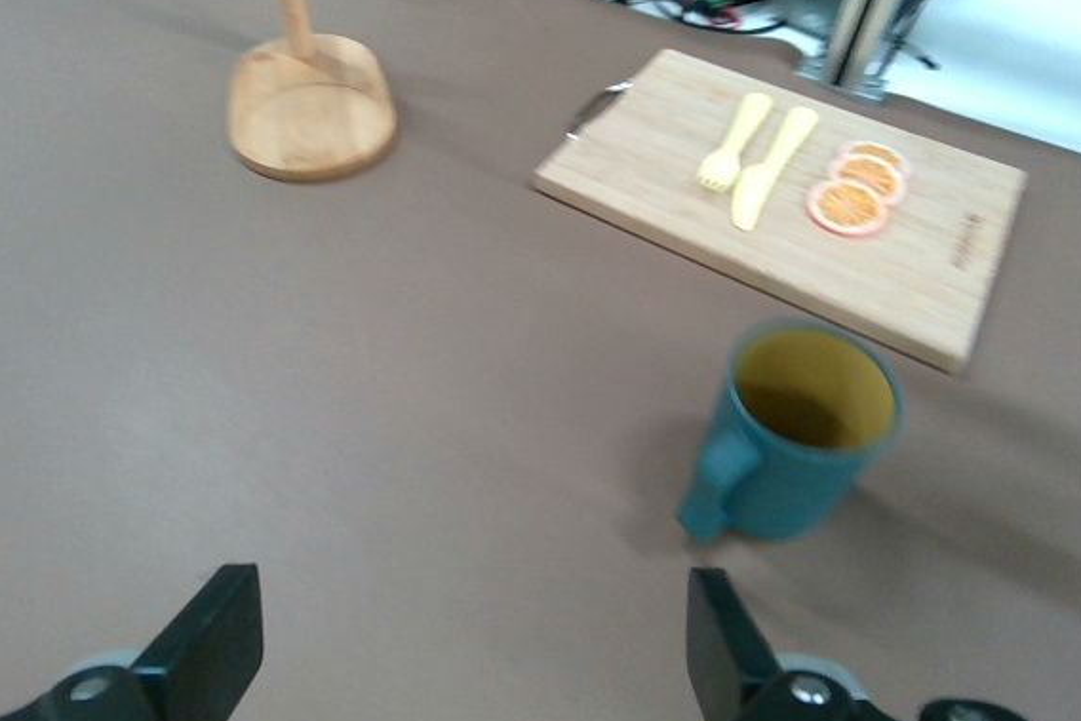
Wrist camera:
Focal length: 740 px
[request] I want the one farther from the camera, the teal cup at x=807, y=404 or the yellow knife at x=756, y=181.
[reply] I'd go with the yellow knife.
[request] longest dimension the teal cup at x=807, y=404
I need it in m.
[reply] I'd guess 0.120 meters.
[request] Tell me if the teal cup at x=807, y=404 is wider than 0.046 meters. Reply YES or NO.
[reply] YES
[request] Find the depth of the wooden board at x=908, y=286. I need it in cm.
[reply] The wooden board at x=908, y=286 sits about 51.3 centimeters away.
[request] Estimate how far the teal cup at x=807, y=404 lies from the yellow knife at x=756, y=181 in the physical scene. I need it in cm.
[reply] Best guess: 23.1 centimeters.
